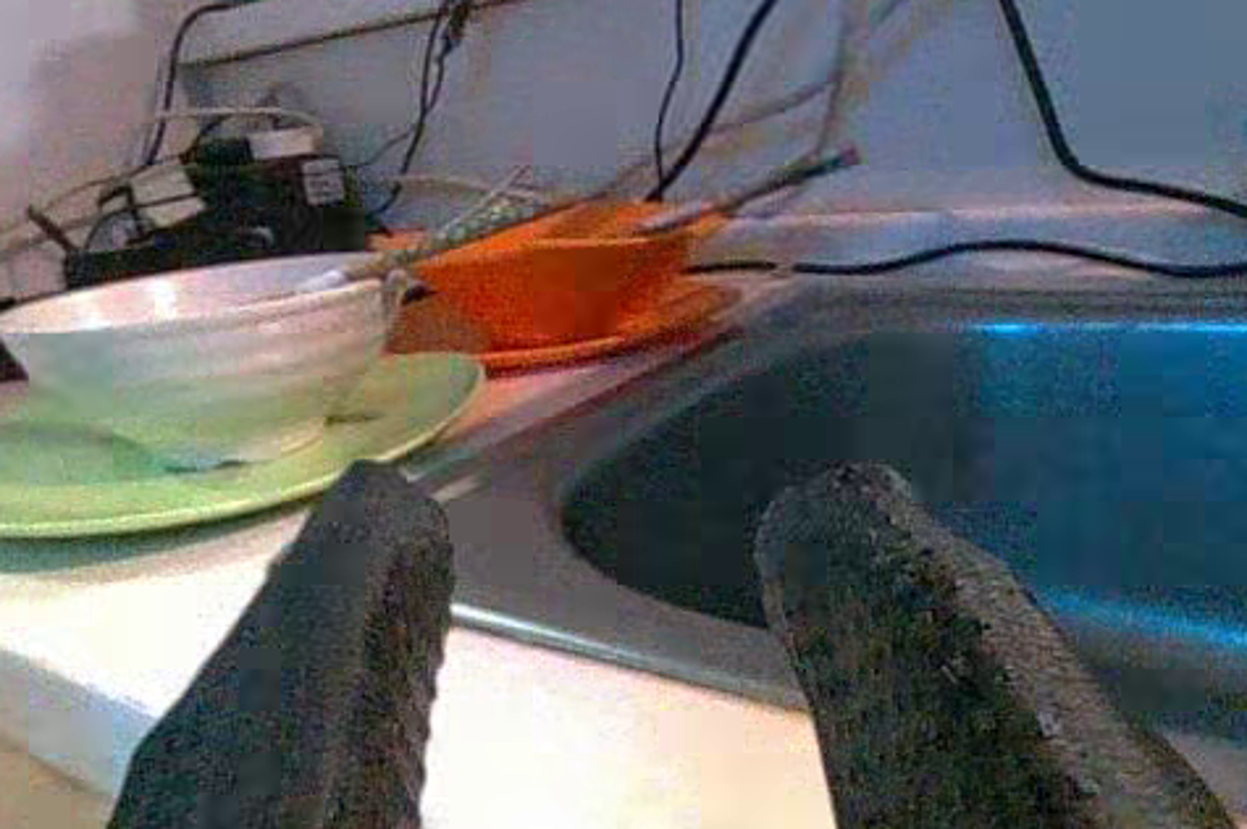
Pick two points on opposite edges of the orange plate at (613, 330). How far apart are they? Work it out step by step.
Actual size ~ 13.4 cm
Opposite edges: (500, 371), (730, 289)
Size in pixels = sqrt((730 - 500)**2 + (371 - 289)**2) = 244 px
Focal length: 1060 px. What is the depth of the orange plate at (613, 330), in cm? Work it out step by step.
Depth = focal length * actual size / size in pixels = 1060 * 13.4 / 244 = 58.2 cm
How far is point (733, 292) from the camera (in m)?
0.582
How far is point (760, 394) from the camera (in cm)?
50.7
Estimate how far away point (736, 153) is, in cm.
67.8
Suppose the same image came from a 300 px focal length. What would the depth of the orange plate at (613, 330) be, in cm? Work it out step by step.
Depth = focal length * actual size / size in pixels = 300 * 13.4 / 244 = 16.5 cm
